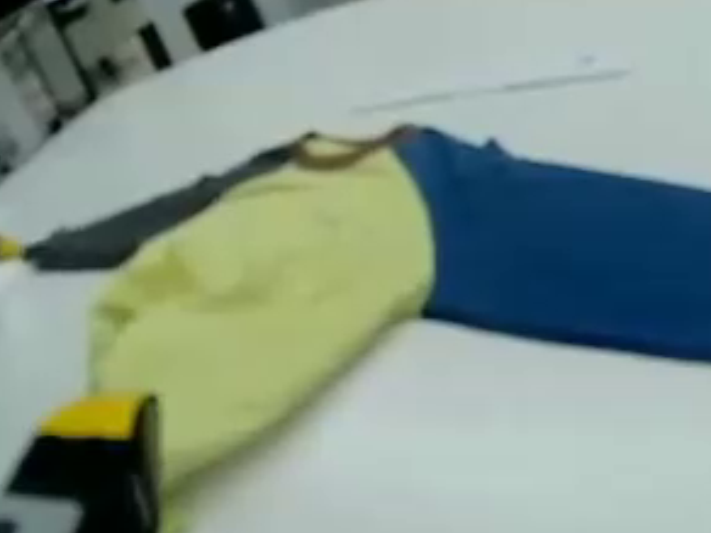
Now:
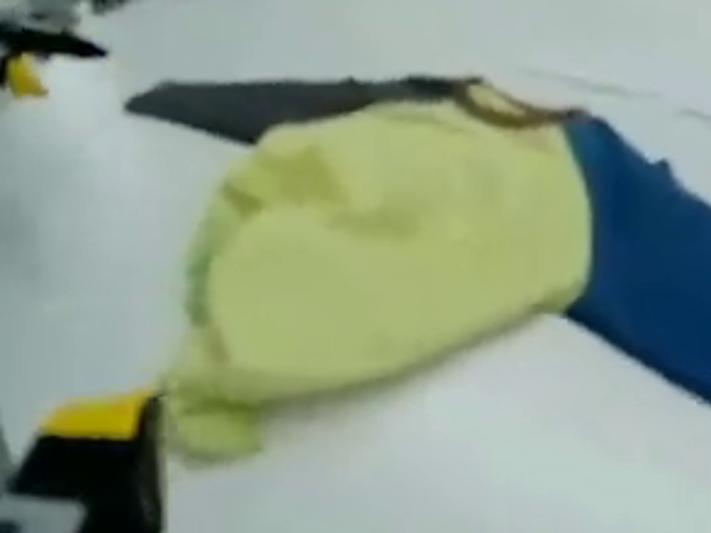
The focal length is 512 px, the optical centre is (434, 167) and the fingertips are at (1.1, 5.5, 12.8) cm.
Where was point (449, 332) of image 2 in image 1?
[317, 370]
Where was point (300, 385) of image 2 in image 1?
[198, 461]
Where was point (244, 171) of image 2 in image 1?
[114, 291]
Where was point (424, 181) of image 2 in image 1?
[273, 243]
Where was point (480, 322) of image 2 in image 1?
[344, 351]
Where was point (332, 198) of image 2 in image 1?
[190, 289]
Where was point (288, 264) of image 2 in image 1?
[162, 357]
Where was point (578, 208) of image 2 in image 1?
[416, 215]
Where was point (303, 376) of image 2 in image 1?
[195, 449]
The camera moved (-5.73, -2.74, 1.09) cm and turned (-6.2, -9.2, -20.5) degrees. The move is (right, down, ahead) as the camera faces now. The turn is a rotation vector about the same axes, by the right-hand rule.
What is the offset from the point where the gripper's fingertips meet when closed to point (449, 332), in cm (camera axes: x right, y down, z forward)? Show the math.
Same point in image 1: (317, 370)
Lens distortion: too large to triangulate
Depth ≈ 25.2 cm
Right of the camera ≈ 0.8 cm
Down from the camera ≈ 8.4 cm
Offset = (right, down, depth) − fingertips = (0.8, 8.4, 25.2) − (1.1, 5.5, 12.8) = (-0.3, 2.9, 12.4) cm
Between the fingers? no
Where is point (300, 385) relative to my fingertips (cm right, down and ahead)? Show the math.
Same point in image 1: (198, 461)
Lens distortion: too large to triangulate
Depth ≈ 21.9 cm
Right of the camera ≈ -6.3 cm
Down from the camera ≈ 10.3 cm
Offset = (right, down, depth) − fingertips = (-6.3, 10.3, 21.9) − (1.1, 5.5, 12.8) = (-7.4, 4.8, 9.1) cm
Between the fingers? no
